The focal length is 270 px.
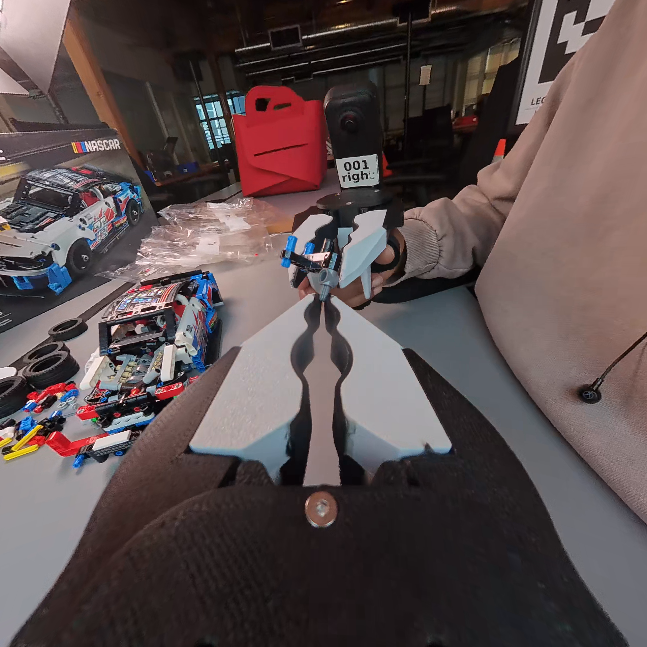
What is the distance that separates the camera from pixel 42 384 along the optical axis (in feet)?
0.98

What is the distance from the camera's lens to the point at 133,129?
377.6 cm

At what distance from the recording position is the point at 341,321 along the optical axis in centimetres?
11.0

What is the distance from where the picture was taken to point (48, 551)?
17.1cm

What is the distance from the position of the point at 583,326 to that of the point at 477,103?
6.40m

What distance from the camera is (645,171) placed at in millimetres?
170

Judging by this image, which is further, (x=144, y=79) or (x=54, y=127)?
(x=144, y=79)

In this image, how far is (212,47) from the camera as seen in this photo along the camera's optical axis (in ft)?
14.86

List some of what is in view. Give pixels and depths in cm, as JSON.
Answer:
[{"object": "grey table", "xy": [455, 350], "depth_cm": 27.3}, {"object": "small black-and-blue Lego subassembly", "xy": [308, 259], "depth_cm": 14.8}]

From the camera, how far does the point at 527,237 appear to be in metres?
0.25

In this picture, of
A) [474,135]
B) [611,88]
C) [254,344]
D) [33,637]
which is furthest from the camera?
[474,135]

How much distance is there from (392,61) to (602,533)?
22.271ft

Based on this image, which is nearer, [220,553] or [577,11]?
[220,553]

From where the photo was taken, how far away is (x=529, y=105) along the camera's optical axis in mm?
595

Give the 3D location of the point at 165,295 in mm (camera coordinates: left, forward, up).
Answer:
(176, 303, 31)

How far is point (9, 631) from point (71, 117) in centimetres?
503.7

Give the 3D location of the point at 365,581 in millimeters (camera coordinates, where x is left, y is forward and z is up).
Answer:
(-7, 42, -40)

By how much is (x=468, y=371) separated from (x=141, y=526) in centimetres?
25.8
